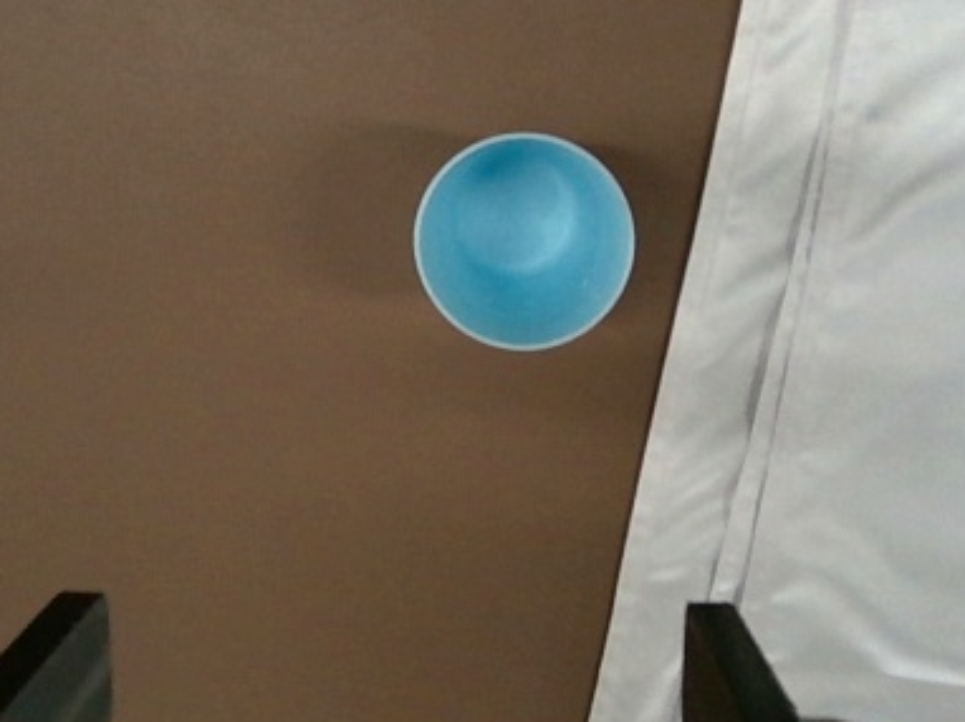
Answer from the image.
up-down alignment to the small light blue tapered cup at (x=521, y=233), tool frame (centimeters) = up by 6
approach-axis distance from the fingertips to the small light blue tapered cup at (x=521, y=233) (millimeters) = 263
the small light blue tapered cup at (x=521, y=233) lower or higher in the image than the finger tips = higher
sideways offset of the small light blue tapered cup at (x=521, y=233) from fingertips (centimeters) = right by 4
